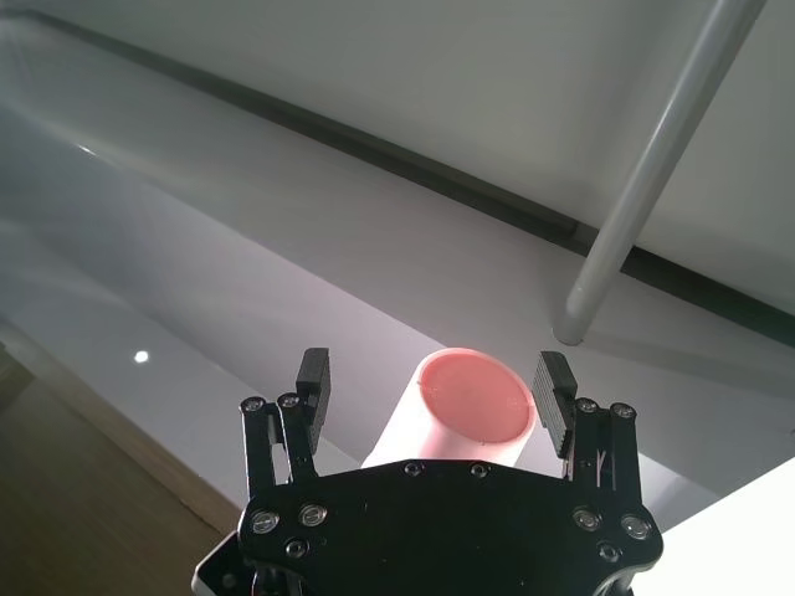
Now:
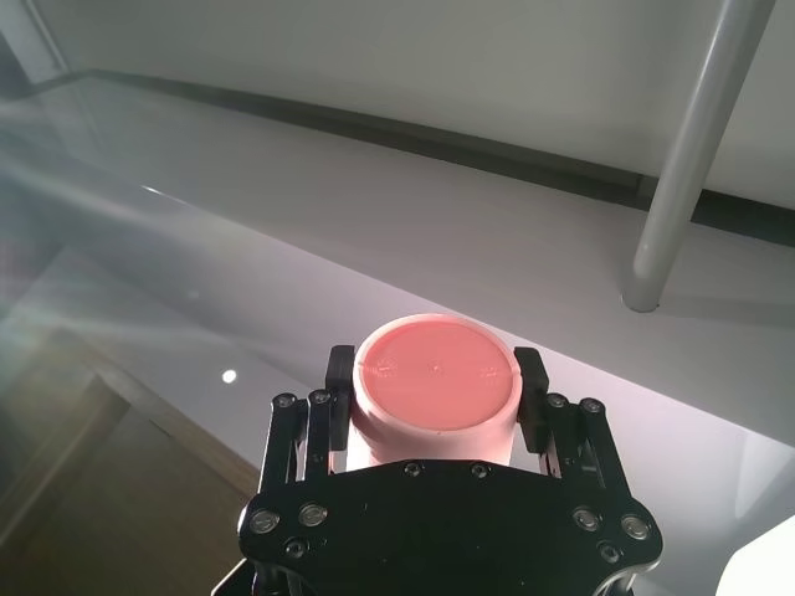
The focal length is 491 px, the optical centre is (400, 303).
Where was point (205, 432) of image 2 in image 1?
[120, 414]
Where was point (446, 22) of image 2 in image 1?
[427, 52]
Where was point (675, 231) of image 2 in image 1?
[606, 278]
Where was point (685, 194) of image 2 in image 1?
[618, 247]
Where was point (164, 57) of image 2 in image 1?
[126, 18]
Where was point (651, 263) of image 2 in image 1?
[583, 303]
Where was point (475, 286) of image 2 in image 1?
[424, 302]
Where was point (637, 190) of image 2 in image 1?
[573, 234]
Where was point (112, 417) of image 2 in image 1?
[11, 389]
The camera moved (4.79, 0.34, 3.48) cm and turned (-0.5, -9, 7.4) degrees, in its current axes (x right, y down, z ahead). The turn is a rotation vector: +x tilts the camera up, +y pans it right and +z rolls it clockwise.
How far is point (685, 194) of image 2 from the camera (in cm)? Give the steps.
Same point in image 1: (618, 247)
Lens distortion: small
Without the rotation = (618, 247) rotated by (0.5, 9, -7.4) degrees = (708, 202)
Parallax in x = 708 − 685 = 23 px
Pixels from centre = 708 − 400 = 308 px
Depth = (focal length × move right − pixels from centre × move ahead) / parallax = (491 × 4.79 − 308 × 3.48) / 23 = (2351.89 − 1071.84) / 23 = 1280.05 / 23 = 55.7 cm
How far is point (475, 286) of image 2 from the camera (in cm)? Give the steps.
Same point in image 1: (424, 302)
Lens distortion: small
Without the rotation = (424, 302) rotated by (0.5, 9, -7.4) degrees = (502, 289)
Parallax in x = 502 − 475 = 27 px
Pixels from centre = 502 − 400 = 102 px
Depth = (focal length × move right − pixels from centre × move ahead) / parallax = (491 × 4.79 − 102 × 3.48) / 27 = (2351.89 − 354.96) / 27 = 1996.93 / 27 = 74.0 cm
